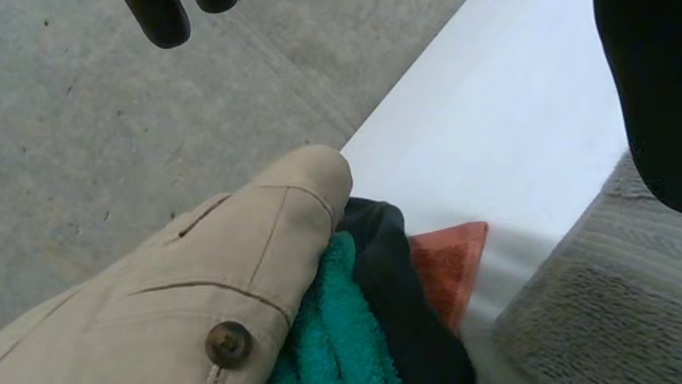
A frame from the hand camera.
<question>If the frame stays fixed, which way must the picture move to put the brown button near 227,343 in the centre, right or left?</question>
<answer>Right</answer>
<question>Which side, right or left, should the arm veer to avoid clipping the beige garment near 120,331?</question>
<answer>Right</answer>
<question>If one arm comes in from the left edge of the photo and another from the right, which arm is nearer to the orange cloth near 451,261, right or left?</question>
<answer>Right</answer>
